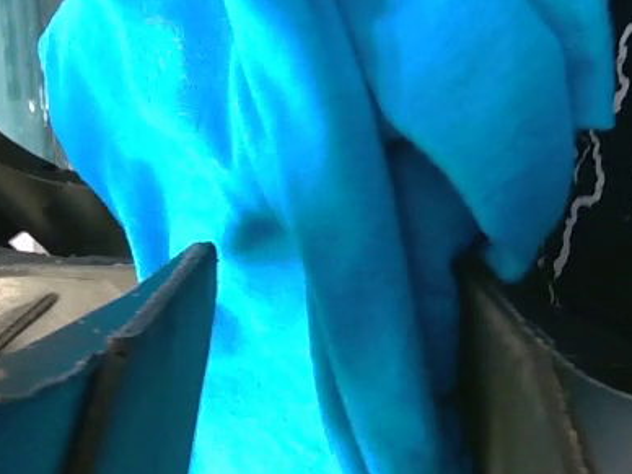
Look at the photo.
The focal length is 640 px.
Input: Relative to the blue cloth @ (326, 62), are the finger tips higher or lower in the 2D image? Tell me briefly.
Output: In the 2D image, the finger tips appear lower than the blue cloth @ (326, 62).
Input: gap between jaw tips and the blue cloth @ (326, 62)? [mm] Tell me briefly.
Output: The straight-line distance between the gripper tips and the blue cloth @ (326, 62) is 57 millimeters.
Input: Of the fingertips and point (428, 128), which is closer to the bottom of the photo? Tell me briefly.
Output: The fingertips are nearer the bottom of the photo than point (428, 128).
